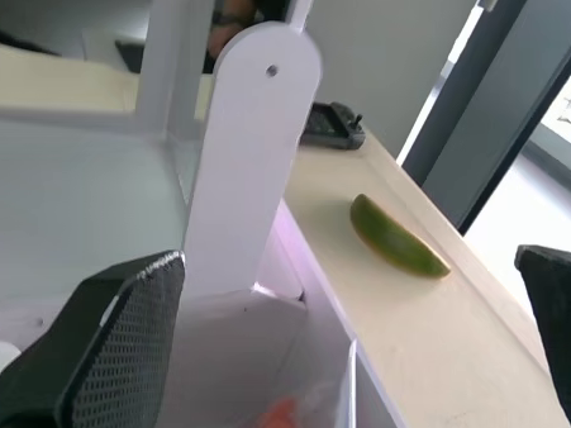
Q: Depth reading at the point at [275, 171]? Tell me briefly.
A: Somewhere near 20.5 centimeters.
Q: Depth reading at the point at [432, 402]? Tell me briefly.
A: Somewhere near 40.3 centimeters.
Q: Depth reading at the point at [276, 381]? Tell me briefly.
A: Somewhere near 28.2 centimeters.
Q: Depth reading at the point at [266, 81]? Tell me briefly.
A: Somewhere near 17.9 centimeters.
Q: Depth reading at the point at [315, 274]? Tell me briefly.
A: Somewhere near 27.0 centimeters.
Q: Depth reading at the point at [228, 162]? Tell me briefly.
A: Somewhere near 19.6 centimeters.
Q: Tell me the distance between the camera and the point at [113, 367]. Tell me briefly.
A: 6.9 centimeters or so.
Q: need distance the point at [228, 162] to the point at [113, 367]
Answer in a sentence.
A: I get 13.4 centimeters.
